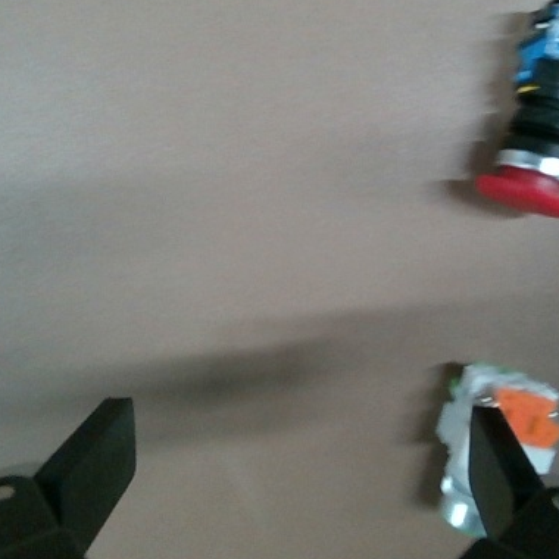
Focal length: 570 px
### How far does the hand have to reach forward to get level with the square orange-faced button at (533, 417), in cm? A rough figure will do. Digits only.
5

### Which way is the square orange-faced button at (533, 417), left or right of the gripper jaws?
right

